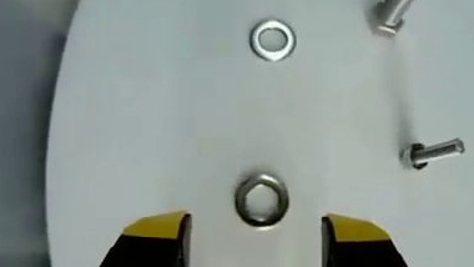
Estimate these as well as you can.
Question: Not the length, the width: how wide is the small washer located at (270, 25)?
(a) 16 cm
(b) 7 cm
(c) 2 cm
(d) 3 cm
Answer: (d) 3 cm

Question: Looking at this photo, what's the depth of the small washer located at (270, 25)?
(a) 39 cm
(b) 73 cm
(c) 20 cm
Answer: (c) 20 cm

